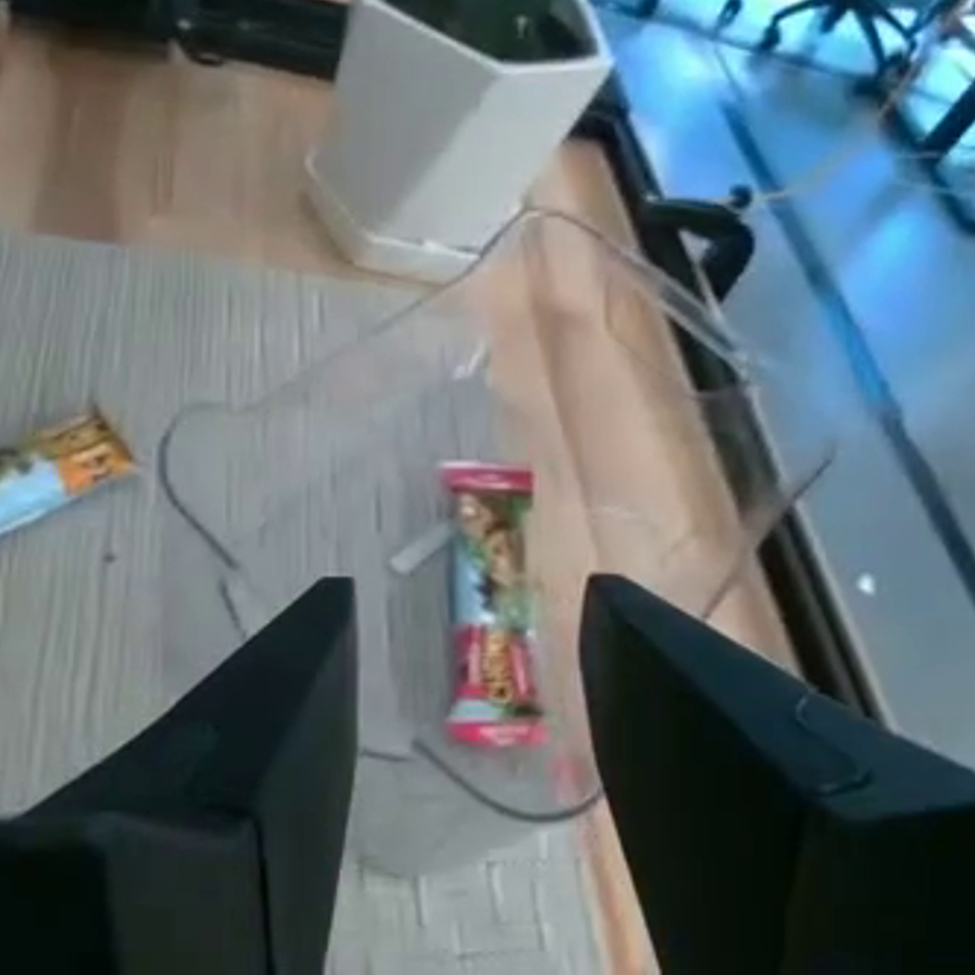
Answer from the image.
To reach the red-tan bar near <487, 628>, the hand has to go right.
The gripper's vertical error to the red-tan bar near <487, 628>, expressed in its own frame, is 148mm down.
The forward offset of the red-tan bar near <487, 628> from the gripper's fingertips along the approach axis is 242mm.
